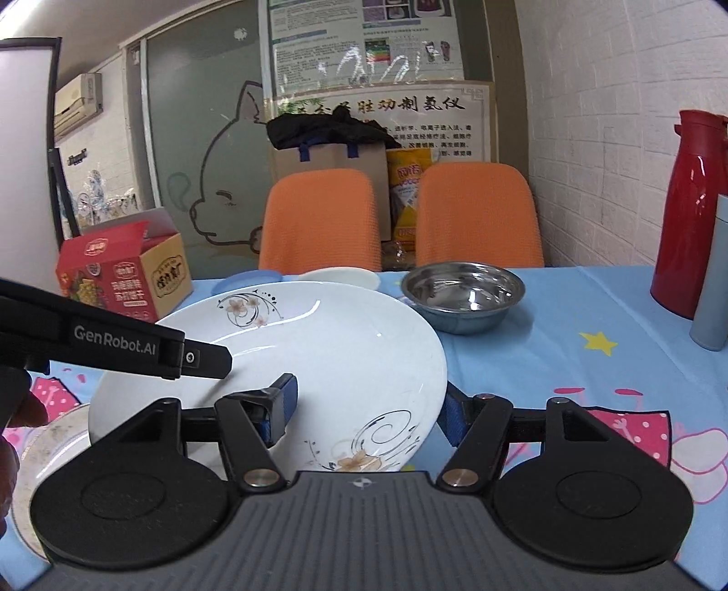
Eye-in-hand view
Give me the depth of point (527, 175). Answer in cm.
121.9 centimetres
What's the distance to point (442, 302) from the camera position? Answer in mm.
399 millimetres
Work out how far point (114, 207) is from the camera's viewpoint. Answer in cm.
154.7 centimetres
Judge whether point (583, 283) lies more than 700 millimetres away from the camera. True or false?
false
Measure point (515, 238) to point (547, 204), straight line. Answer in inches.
13.4 inches
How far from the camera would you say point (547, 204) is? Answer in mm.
1062 millimetres
